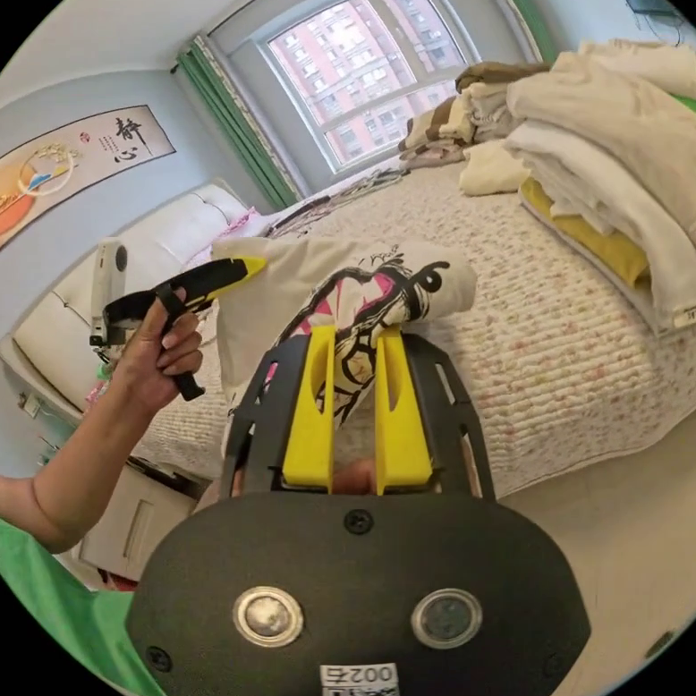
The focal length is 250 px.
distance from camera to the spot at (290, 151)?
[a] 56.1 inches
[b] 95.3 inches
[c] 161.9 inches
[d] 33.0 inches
b
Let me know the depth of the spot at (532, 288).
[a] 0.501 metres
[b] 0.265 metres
b
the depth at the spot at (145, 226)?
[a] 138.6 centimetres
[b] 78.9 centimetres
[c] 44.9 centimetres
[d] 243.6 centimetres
a
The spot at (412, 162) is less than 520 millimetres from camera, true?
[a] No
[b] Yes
a
